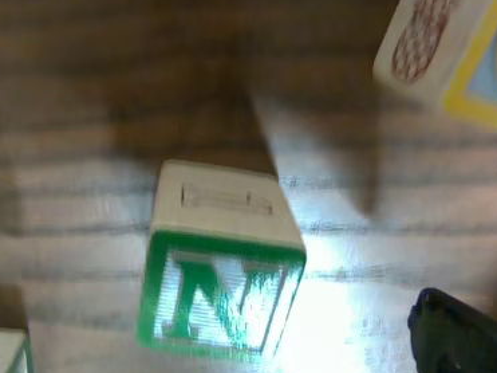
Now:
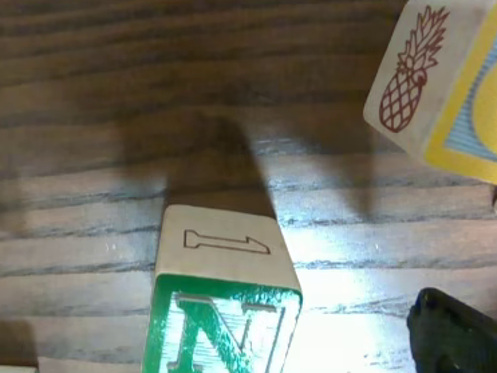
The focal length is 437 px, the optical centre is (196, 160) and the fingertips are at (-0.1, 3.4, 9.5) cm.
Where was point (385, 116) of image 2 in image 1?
[398, 67]
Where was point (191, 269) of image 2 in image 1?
[188, 229]
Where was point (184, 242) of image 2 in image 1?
[181, 199]
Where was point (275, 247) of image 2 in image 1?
[277, 207]
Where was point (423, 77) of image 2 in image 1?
[444, 21]
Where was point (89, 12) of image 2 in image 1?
out of view
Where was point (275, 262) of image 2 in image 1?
[277, 222]
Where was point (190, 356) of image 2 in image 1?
[187, 318]
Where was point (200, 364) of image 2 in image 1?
[196, 326]
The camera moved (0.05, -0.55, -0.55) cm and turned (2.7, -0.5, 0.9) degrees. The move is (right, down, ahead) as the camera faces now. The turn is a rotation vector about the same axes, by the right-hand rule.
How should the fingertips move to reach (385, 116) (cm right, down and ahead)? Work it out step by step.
In image 1: (398, 67)
Lens distortion: small
Without the rotation = (398, 67) rotated by (-2.7, 0.5, -0.9) degrees = (399, 85)
Shift in y = 85 − 116 = -31 px
Pixels from centre = 85 − 160 = -75 px
Depth = (focal length × move down − pixels from centre × move ahead) / shift = (437 × (-0.55) − (-75) × (-0.55)) / (-31) = (-240.35 − 41.25) / (-31) = -281.6 / (-31) = 9.1 cm
Right of the camera = (x − centre x) × depth / focal length = (385 − 196) × 9.1 / 437 = 3.9 cm
Down from the camera = (y − centre y) × depth / focal length = (116 − 160) × 9.1 / 437 = -0.9 cm
From the fingertips = (right, down, depth) − fingertips = (3.9, -0.9, 9.1) − (-0.1, 3.4, 9.5) = (4.0, -4.3, -0.4) cm
Is that point where the fingertips would close? no
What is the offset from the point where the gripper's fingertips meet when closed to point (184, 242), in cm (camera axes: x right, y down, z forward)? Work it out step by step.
In image 1: (181, 199)
Lens distortion: small
Without the rotation = (181, 199) rotated by (-2.7, 0.5, -0.9) degrees = (186, 220)
Shift in y = 220 − 242 = -22 px
Pixels from centre = 220 − 160 = 60 px
Depth = (focal length × move down − pixels from centre × move ahead) / shift = (437 × (-0.55) − 60 × (-0.55)) / (-22) = (-240.35 − (-33)) / (-22) = -207.35 / (-22) = 9.4 cm
Right of the camera = (x − centre x) × depth / focal length = (184 − 196) × 9.4 / 437 = -0.3 cm
Down from the camera = (y − centre y) × depth / focal length = (242 − 160) × 9.4 / 437 = 1.8 cm
From the fingertips = (right, down, depth) − fingertips = (-0.3, 1.8, 9.4) − (-0.1, 3.4, 9.5) = (-0.2, -1.6, -0.1) cm
Is that point where the fingertips would close? maybe
